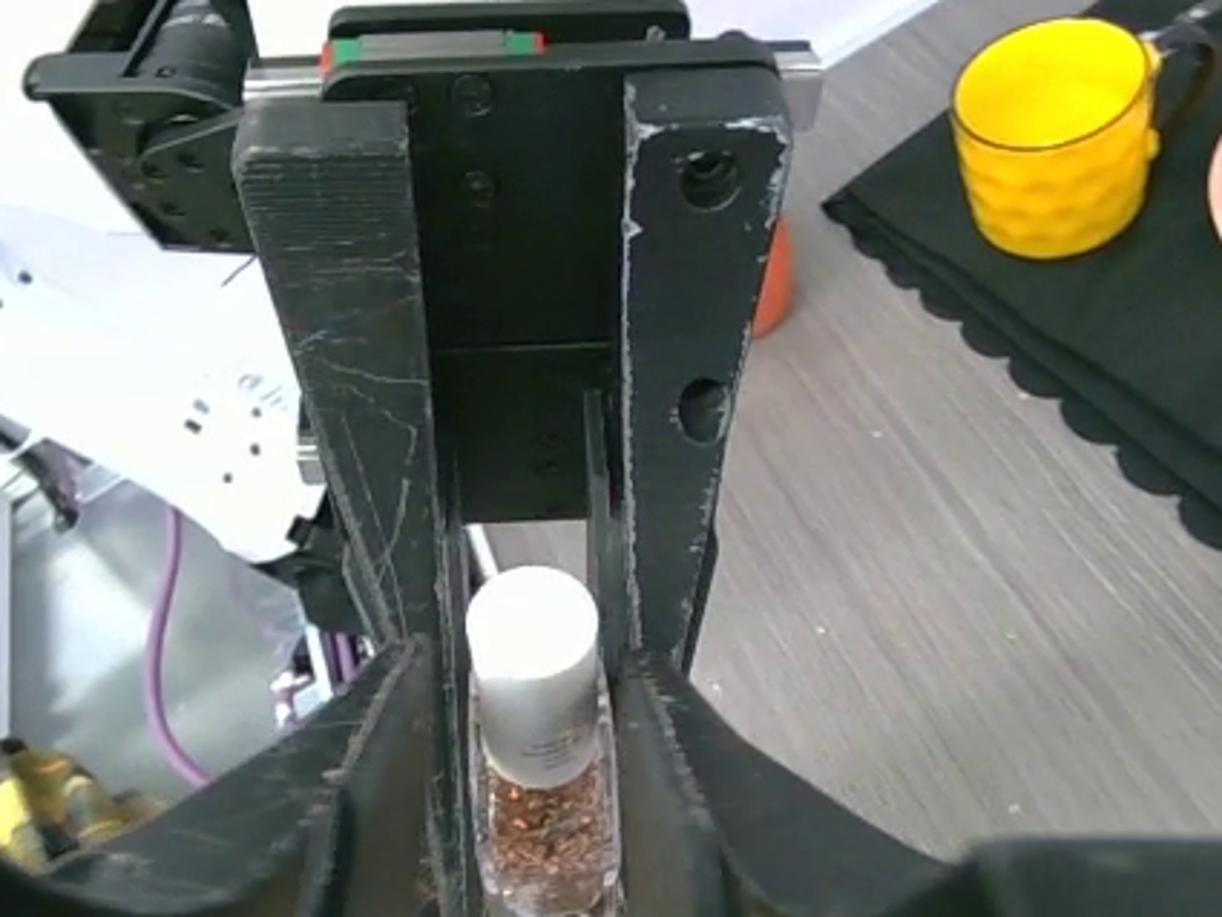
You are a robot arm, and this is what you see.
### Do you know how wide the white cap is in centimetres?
about 1.4 cm

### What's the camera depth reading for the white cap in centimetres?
about 13.2 cm

